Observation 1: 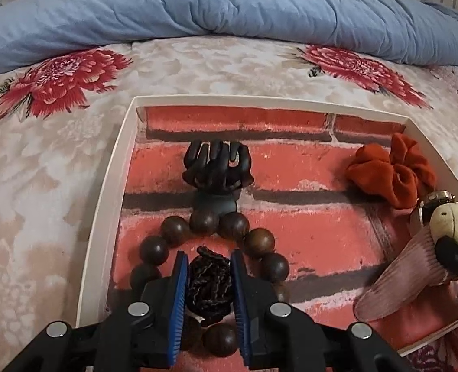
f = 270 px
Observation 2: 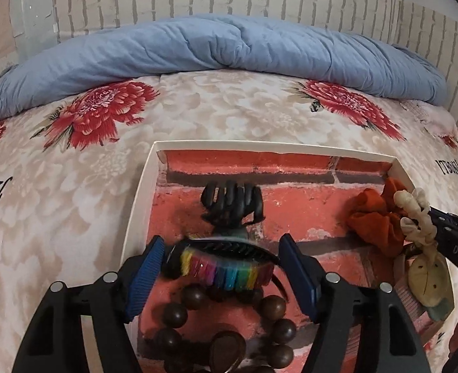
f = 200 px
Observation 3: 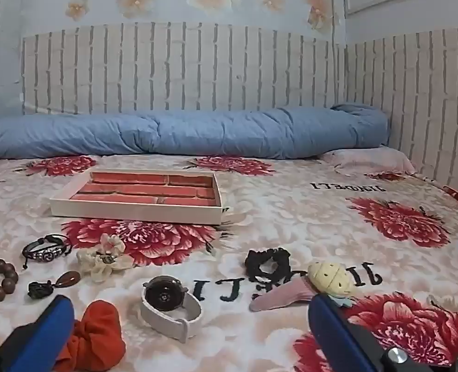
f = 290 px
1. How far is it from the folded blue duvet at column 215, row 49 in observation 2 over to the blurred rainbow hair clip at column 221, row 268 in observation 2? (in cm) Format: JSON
{"result_cm": 47.2}
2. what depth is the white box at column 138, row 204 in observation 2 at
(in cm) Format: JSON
{"result_cm": 14.6}
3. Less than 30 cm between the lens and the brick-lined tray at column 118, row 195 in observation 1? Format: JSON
{"result": true}
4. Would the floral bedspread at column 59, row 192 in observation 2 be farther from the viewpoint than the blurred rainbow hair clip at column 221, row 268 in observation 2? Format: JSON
{"result": true}
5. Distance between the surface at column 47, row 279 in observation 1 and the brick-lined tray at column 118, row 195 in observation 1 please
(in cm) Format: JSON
{"result_cm": 8.0}
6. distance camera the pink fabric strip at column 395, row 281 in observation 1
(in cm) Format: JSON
{"result_cm": 14.4}
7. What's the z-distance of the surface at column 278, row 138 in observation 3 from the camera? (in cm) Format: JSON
{"result_cm": 109.7}
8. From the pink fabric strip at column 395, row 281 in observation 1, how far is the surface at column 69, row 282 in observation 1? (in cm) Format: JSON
{"result_cm": 21.4}
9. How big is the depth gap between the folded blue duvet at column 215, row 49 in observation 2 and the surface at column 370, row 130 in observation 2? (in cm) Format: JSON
{"result_cm": 8.7}
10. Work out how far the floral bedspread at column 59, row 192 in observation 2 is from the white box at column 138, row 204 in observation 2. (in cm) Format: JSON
{"result_cm": 13.7}
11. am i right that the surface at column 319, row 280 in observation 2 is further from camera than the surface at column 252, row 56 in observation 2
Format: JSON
{"result": false}
